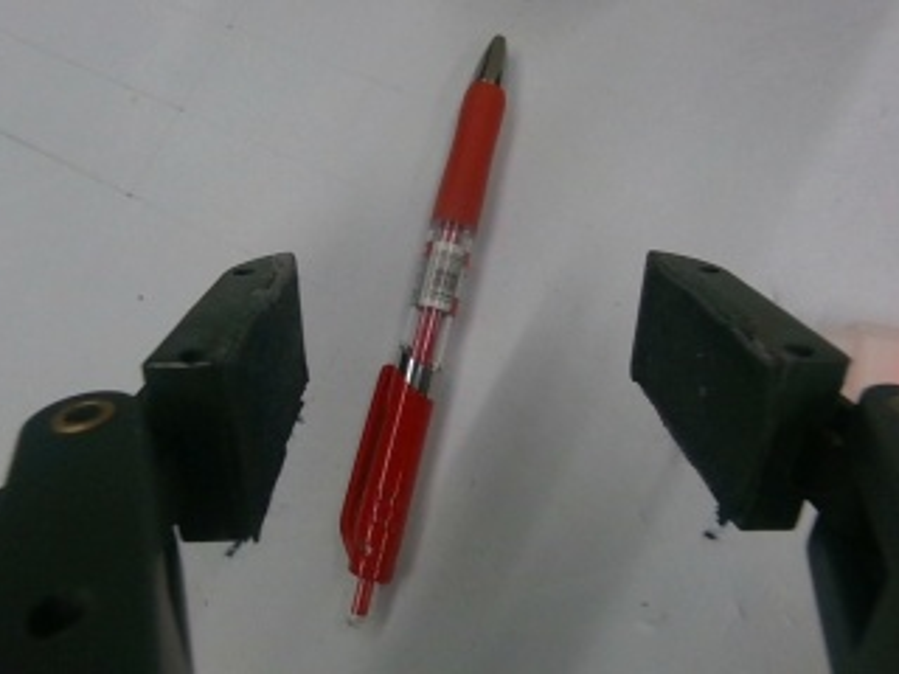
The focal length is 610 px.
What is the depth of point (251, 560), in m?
0.153
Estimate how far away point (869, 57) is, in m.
0.148
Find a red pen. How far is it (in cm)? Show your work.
Location: (431, 329)
Opposite edges: (351, 612), (487, 47)
Size in pixels = √((487 - 351)² + (612 - 47)²) = 581 px
Physical size ≈ 14.7 cm
Distance = focal length × physical size / size in pixels = 610 × 14.7 / 581 = 15.4 cm
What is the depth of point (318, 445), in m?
0.156
